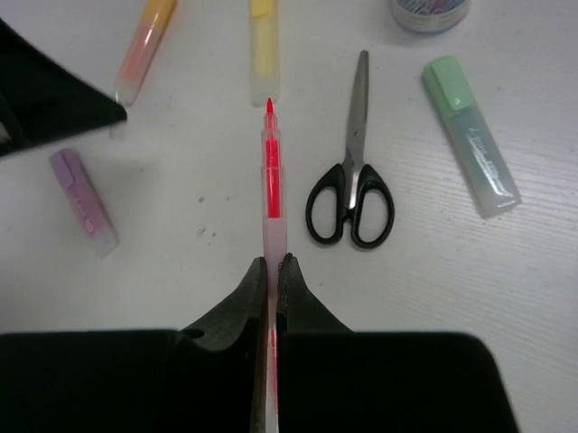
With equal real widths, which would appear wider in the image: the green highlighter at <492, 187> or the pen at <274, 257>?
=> the pen
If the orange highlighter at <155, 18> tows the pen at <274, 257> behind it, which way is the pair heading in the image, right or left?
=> left
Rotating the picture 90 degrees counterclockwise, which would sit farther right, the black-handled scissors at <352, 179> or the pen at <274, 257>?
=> the pen
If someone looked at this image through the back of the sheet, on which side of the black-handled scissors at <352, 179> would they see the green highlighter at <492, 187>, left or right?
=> left
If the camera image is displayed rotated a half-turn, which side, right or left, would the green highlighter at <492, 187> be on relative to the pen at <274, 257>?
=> left
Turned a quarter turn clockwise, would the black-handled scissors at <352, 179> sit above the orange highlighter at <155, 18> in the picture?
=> no
